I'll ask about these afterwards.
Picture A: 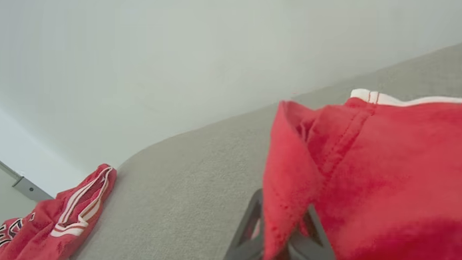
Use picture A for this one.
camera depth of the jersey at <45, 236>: 50.1cm
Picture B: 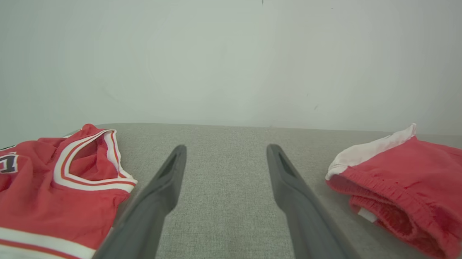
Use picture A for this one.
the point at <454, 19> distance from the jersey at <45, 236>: 65.5cm
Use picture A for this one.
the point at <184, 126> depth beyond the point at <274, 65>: 19.8cm
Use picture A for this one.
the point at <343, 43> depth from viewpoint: 52.5cm
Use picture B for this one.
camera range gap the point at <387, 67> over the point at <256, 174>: 27.6cm
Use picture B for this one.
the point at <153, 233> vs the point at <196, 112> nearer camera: the point at <153, 233>
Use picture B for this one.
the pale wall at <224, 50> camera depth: 51.6cm
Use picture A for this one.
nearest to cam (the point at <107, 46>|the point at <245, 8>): the point at <245, 8>
